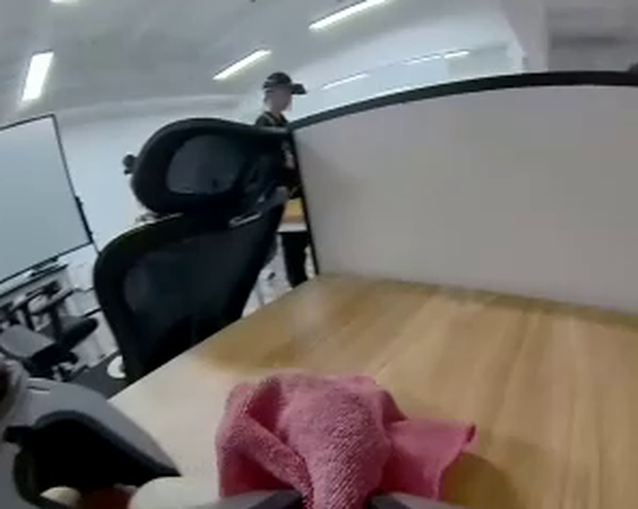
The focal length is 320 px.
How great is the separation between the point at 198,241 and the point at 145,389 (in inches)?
12.99

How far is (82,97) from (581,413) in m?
6.60

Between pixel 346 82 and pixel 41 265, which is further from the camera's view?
pixel 346 82

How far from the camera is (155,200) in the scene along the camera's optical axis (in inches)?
19.18

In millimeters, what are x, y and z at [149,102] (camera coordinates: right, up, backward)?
(-2941, 2785, -5422)

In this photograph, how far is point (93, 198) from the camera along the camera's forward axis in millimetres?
4945

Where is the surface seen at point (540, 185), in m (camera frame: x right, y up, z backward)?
(0.239, 0.086, -0.320)

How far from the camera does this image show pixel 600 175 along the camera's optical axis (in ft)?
0.91

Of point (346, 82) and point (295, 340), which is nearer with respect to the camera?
point (295, 340)

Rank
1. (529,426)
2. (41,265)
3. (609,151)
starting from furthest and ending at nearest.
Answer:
(41,265), (609,151), (529,426)

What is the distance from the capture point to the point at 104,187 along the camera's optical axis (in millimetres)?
5056

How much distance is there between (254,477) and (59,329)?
1.99 metres

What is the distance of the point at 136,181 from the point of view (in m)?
0.46

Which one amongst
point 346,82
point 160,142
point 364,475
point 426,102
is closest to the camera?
point 364,475

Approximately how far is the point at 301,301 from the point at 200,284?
319 mm

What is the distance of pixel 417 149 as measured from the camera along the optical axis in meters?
0.40

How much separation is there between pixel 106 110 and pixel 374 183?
624.8 cm

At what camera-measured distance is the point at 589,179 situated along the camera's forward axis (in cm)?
28.4

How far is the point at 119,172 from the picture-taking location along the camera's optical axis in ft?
17.13

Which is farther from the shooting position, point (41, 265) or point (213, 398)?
point (41, 265)

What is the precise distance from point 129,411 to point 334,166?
1.359 feet

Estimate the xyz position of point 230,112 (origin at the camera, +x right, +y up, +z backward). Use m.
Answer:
(-1.738, 2.866, -6.461)

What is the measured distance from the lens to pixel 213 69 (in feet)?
19.97
